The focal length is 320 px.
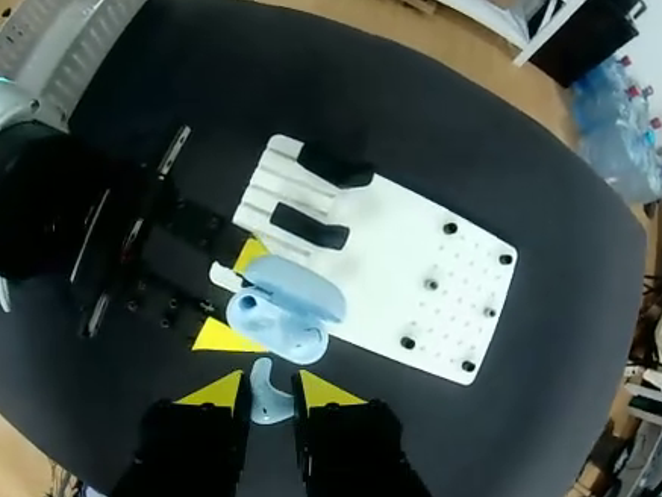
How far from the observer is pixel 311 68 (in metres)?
0.319

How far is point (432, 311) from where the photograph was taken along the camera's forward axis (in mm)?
304

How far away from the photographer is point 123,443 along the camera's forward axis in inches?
9.89

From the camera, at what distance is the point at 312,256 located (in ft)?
0.960

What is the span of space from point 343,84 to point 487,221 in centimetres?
21.8

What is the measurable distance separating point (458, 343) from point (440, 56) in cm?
137.1

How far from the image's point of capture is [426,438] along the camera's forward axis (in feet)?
0.982

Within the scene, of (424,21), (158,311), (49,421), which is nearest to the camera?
(158,311)

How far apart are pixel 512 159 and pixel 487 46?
1430 millimetres

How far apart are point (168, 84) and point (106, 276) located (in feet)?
0.878

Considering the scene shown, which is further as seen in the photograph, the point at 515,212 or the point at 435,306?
the point at 515,212

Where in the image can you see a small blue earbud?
[264, 385]

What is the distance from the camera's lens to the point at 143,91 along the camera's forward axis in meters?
0.290

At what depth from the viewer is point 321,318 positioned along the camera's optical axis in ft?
0.465

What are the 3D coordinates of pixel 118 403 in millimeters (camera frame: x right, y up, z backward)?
(-219, -167, -256)

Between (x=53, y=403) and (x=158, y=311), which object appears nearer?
(x=158, y=311)

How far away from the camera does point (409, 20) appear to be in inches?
47.73

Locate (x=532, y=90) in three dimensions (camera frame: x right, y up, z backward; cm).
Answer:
(107.2, 80.8, -126.6)
